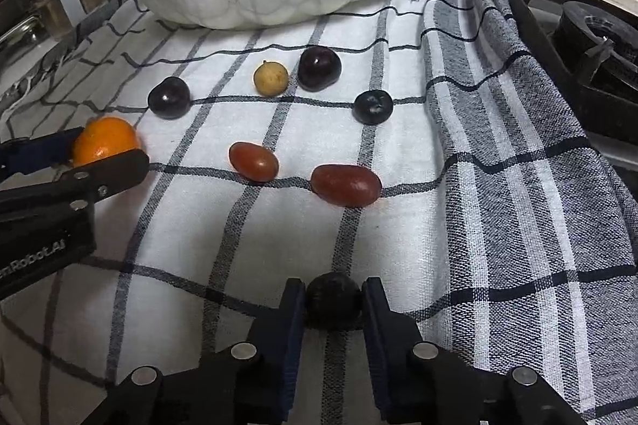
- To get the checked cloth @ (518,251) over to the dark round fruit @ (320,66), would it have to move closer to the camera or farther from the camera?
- Farther.
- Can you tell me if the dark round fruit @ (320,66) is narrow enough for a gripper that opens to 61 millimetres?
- Yep.
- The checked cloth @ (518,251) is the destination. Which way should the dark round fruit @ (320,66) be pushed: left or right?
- Right.
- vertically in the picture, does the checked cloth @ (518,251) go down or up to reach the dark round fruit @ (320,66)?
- Up.
